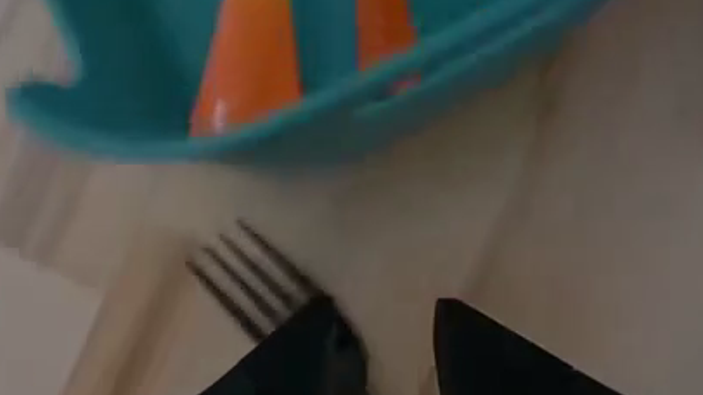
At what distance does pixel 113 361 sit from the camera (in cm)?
15.6

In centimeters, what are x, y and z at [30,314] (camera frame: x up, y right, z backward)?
(-3.5, -9.5, -16.2)

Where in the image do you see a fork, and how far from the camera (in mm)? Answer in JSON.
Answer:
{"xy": [277, 291], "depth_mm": 154}

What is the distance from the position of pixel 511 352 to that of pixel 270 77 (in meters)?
0.07

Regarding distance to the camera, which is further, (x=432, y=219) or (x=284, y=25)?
(x=432, y=219)

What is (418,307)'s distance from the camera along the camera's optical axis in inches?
5.92

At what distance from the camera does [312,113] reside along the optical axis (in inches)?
3.09

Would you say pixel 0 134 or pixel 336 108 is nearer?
pixel 336 108

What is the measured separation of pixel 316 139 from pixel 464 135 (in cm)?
7.0

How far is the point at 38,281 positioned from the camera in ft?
0.54

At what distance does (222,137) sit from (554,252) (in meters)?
0.10

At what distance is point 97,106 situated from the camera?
0.11 meters

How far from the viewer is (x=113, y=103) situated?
11.8 centimetres

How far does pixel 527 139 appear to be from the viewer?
155mm

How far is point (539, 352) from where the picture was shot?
0.264 feet

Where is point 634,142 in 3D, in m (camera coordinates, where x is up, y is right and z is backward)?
(0.015, 0.076, -0.152)

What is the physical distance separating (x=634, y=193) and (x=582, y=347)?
43mm

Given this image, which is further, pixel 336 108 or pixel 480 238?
pixel 480 238
